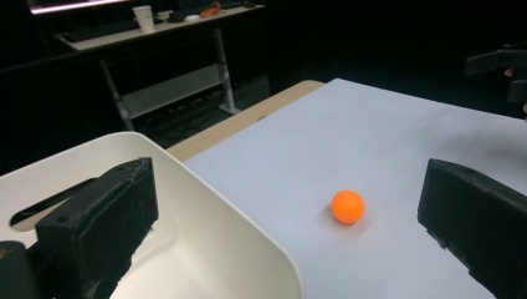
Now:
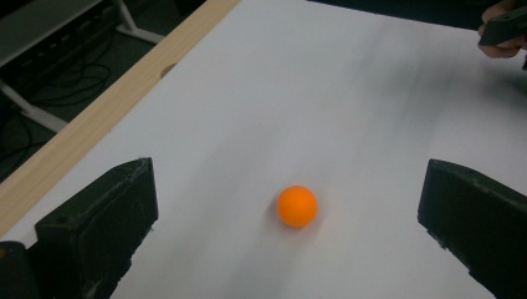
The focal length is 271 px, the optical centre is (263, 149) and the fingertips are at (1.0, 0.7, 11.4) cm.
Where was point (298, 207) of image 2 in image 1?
[348, 204]
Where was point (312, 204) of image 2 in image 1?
[360, 205]
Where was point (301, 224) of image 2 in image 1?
[350, 221]
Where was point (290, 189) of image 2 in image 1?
[343, 192]
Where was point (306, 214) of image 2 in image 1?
[354, 212]
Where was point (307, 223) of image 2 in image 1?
[355, 221]
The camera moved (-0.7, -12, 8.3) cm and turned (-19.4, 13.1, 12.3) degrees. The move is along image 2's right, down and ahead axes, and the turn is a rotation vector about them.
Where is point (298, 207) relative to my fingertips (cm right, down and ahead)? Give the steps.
In image 1: (348, 204)
Lens distortion: small
With the camera's turn undone = (348, 204) rotated by (19.4, -13.1, -12.3) degrees = (283, 99)
Disparity in y = 99 − 207 = -108 px
Pixels from centre = 99 − 149 = -50 px
Depth = (focal length × move down − pixels from centre × move ahead) ÷ disparity = (271 × (-12) − (-50) × 8.3) ÷ (-108) = (-3252 − (-415)) ÷ (-108) = -2837 ÷ (-108) = 26.3 cm
Right of the camera = (x − centre x) × depth ÷ focal length = (298 − 263) × 26.3 ÷ 271 = 3.4 cm
Down from the camera = (y − centre y) × depth ÷ focal length = (207 − 149) × 26.3 ÷ 271 = 5.6 cm
Offset = (right, down, depth) − fingertips = (3.4, 5.6, 26.3) − (1.0, 0.7, 11.4) = (2.4, 4.9, 14.9) cm
Would closing now pinch that exact spot? no
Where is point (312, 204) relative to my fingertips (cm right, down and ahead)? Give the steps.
In image 1: (360, 205)
Lens distortion: small
With the camera's turn undone = (360, 205) rotated by (19.4, -13.1, -12.3) degrees = (294, 98)
Disparity in y = 98 − 204 = -106 px
Pixels from centre = 98 − 149 = -51 px
Depth = (focal length × move down − pixels from centre × move ahead) ÷ disparity = (271 × (-12) − (-51) × 8.3) ÷ (-106) = (-3252 − (-423.3)) ÷ (-106) = -2828.7 ÷ (-106) = 26.7 cm
Right of the camera = (x − centre x) × depth ÷ focal length = (312 − 263) × 26.7 ÷ 271 = 4.8 cm
Down from the camera = (y − centre y) × depth ÷ focal length = (204 − 149) × 26.7 ÷ 271 = 5.4 cm
Offset = (right, down, depth) − fingertips = (4.8, 5.4, 26.7) − (1.0, 0.7, 11.4) = (3.8, 4.7, 15.3) cm
Would closing now pinch that exact spot? no
